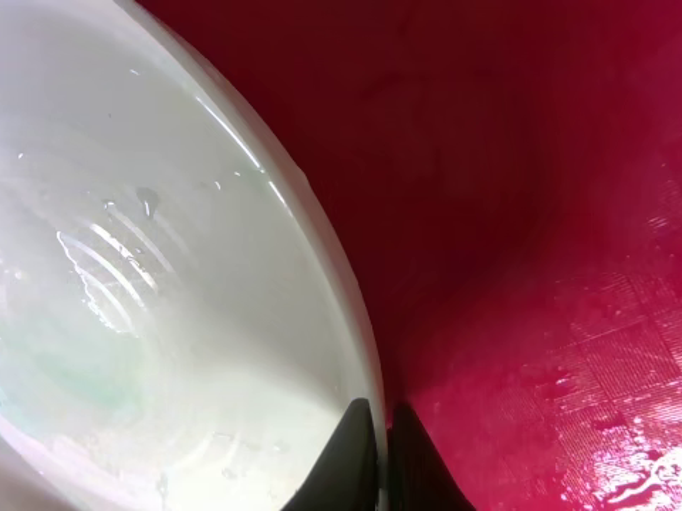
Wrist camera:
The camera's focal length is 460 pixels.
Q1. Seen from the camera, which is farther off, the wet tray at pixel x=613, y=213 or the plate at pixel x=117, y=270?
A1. Farther: the plate

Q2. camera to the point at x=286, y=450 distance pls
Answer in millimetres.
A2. 113 millimetres, roughly.

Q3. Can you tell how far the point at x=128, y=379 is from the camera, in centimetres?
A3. Approximately 12.5 centimetres.

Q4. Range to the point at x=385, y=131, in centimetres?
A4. It's roughly 8.1 centimetres from the lens.

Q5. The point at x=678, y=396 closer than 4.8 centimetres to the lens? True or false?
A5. false

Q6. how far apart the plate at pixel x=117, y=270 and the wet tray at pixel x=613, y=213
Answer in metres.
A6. That's roughly 0.106 metres.

